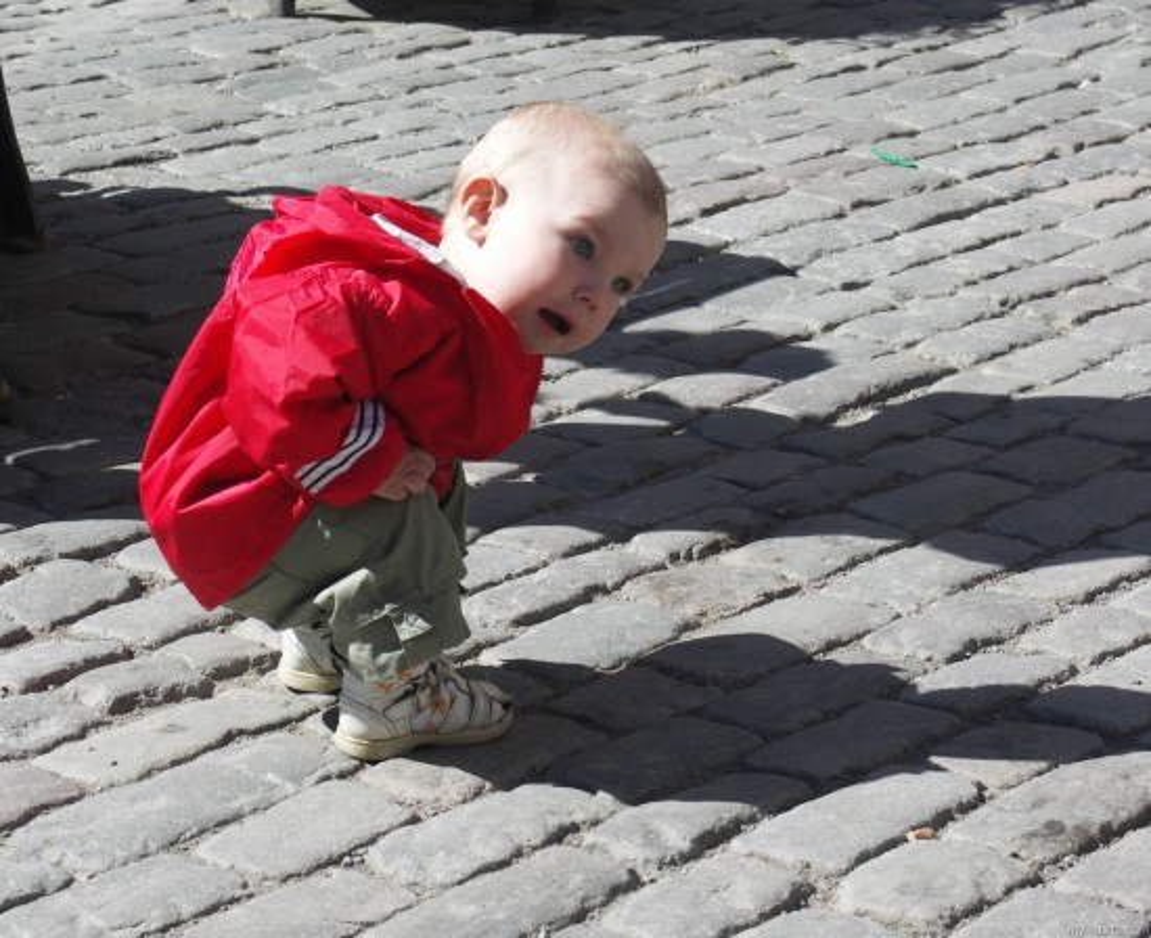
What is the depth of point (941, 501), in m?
7.143
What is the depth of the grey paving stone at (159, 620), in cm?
639.2
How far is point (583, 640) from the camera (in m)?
6.241
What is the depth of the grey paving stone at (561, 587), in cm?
655.3
